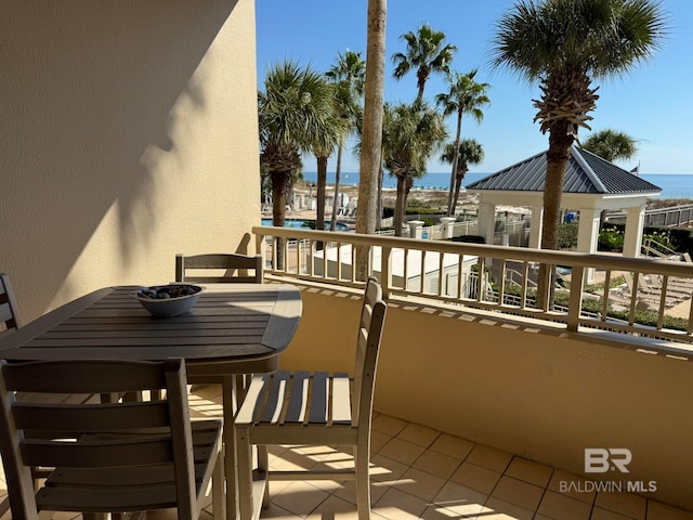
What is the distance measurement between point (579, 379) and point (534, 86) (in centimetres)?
673

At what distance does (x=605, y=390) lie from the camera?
2408mm

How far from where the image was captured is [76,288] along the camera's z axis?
2576 millimetres

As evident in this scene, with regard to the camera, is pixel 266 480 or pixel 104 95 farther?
pixel 104 95

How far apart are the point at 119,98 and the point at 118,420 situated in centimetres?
225

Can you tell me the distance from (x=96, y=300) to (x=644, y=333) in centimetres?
276

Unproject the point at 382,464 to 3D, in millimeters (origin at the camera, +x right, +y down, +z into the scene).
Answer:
(204, 1147, 2615)

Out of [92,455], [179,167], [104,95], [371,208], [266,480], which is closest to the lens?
[92,455]

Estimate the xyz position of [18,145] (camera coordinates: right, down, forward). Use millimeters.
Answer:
(-1591, -555, 2262)

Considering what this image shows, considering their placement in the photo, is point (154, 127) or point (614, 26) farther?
point (614, 26)

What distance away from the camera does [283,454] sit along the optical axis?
2.66m

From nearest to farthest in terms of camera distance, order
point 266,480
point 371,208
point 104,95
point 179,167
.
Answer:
point 266,480 < point 104,95 < point 179,167 < point 371,208

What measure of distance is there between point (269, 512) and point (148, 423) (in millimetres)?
1321

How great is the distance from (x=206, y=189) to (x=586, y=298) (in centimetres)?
908

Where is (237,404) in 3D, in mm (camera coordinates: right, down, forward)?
(-538, 715, 2303)

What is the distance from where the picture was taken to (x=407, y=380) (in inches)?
120

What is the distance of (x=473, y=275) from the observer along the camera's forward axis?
8297mm

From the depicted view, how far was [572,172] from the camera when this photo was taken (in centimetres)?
1179

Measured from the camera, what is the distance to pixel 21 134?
227cm

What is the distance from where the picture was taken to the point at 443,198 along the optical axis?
51.0 m

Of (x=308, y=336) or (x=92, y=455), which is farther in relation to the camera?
(x=308, y=336)

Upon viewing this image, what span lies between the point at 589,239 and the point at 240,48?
8.95 metres

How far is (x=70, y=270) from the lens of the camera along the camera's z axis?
254cm
